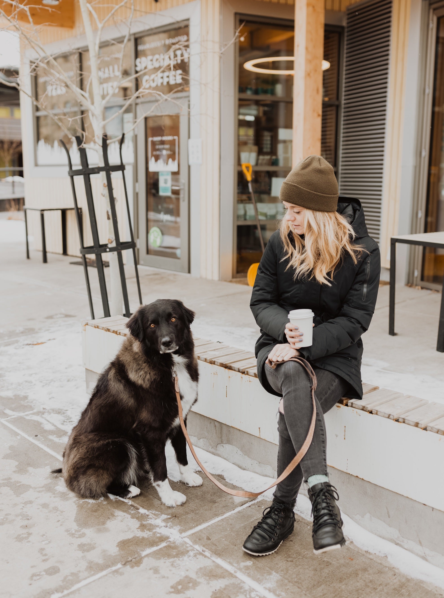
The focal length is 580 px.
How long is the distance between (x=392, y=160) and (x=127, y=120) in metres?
4.13

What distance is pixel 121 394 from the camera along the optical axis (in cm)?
269

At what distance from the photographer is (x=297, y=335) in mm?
2250

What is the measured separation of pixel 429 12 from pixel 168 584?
6726 mm

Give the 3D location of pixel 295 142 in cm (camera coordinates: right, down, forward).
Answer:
(69, -145, 534)

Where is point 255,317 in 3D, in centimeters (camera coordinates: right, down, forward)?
(16, 9, 267)

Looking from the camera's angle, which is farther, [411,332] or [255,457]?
[411,332]

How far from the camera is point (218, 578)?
2.14 metres

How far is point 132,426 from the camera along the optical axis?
2668mm

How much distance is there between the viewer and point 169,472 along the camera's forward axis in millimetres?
3020

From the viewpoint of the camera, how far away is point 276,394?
254 centimetres

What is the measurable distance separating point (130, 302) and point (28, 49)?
20.0ft

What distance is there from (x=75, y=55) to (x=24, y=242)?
5875 millimetres

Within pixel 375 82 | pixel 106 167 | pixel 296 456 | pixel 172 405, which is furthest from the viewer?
pixel 375 82

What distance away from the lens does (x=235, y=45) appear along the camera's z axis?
24.3ft

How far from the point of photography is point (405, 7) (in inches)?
268

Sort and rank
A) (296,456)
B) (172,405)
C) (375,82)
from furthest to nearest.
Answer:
(375,82) > (172,405) > (296,456)

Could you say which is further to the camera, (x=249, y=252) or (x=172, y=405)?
(x=249, y=252)

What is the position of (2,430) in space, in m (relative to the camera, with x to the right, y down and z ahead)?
(-1.32, 0.79, 3.46)

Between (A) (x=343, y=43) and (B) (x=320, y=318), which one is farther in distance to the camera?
(A) (x=343, y=43)

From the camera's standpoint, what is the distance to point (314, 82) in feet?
17.1

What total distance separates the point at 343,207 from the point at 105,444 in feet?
4.99

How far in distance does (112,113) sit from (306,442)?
826cm
